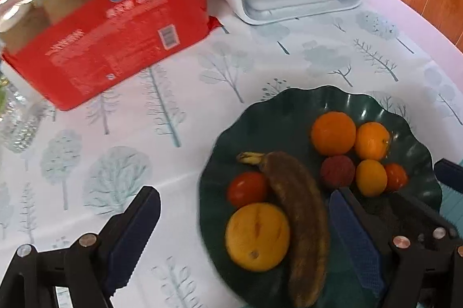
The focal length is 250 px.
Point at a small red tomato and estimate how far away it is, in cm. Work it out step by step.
Position in the image: (249, 187)
Edges: (226, 193), (267, 183)
Size in pixels = sqrt((267 - 226)^2 + (193 - 183)^2) = 42 px
True size ≈ 3.7 cm
Distance = focal length * true size / size in pixels = 250 * 3.7 / 42 = 22.0 cm
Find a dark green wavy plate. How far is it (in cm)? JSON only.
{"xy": [278, 123], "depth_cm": 26.1}
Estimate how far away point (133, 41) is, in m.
0.291
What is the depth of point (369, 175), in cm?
20.4
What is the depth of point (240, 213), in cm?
18.1
